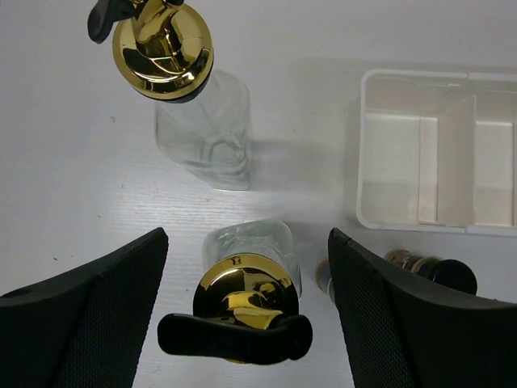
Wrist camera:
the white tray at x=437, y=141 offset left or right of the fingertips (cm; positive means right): 21
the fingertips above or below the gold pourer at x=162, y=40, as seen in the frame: below
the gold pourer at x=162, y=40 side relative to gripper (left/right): left
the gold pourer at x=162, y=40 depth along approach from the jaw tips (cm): 2
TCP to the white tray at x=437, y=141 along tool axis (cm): 20
